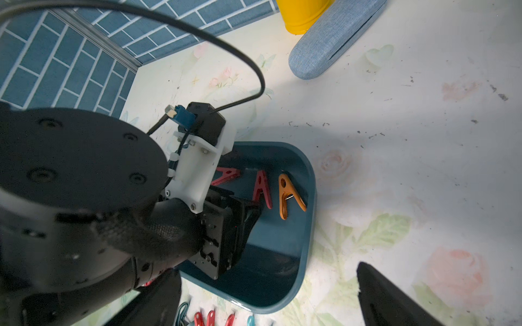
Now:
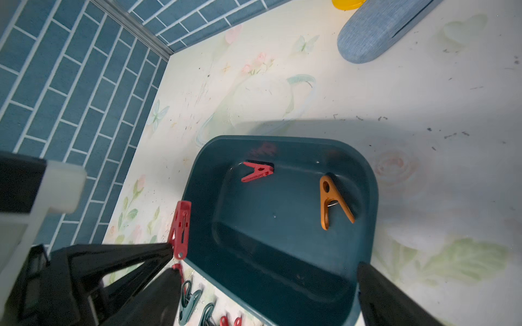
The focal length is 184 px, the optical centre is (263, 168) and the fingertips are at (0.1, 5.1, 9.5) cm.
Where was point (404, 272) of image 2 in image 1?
[344, 246]
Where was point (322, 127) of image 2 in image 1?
[280, 132]
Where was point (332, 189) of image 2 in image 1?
[288, 184]
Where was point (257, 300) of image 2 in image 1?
[230, 287]
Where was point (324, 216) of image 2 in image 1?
[283, 208]
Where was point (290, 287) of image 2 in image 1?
[258, 274]
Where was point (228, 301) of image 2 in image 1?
[202, 297]
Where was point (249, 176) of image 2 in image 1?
[218, 179]
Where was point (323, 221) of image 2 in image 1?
[282, 212]
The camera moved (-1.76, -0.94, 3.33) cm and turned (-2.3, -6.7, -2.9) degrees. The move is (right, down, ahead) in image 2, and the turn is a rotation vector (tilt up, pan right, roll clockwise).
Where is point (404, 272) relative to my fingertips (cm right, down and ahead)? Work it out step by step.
In image 1: (344, 246)
Lens distortion: small
Without the rotation = (344, 246) rotated by (2.3, 6.7, 2.9) degrees = (365, 246)
Shift in x = 365 − 404 = -39 px
Pixels from centre = 365 − 263 = 102 px
Depth = (focal length × move right − pixels from centre × move ahead) ÷ shift = (184 × (-1.76) − 102 × 3.33) ÷ (-39) = (-323.84 − 339.66) ÷ (-39) = -663.5 ÷ (-39) = 17.0 cm
Right of the camera ≈ 13.1 cm
Down from the camera ≈ 8.9 cm
Offset = (right, down, depth) − fingertips = (13.1, 8.9, 17.0) − (0.1, 5.1, 9.5) = (13.0, 3.8, 7.5) cm
Between the fingers? no
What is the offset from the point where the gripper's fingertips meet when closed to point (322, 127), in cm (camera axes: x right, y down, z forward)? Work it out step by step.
In image 1: (280, 132)
Lens distortion: small
Without the rotation = (280, 132) rotated by (2.3, 6.7, 2.9) degrees = (304, 125)
Shift in x = 304 − 322 = -18 px
Pixels from centre = 304 − 263 = 41 px
Depth = (focal length × move right − pixels from centre × move ahead) ÷ shift = (184 × (-1.76) − 41 × 3.33) ÷ (-18) = (-323.84 − 136.53) ÷ (-18) = -460.37 ÷ (-18) = 25.6 cm
Right of the camera ≈ 8.3 cm
Down from the camera ≈ -5.4 cm
Offset = (right, down, depth) − fingertips = (8.3, -5.4, 25.6) − (0.1, 5.1, 9.5) = (8.2, -10.5, 16.1) cm
Between the fingers? no
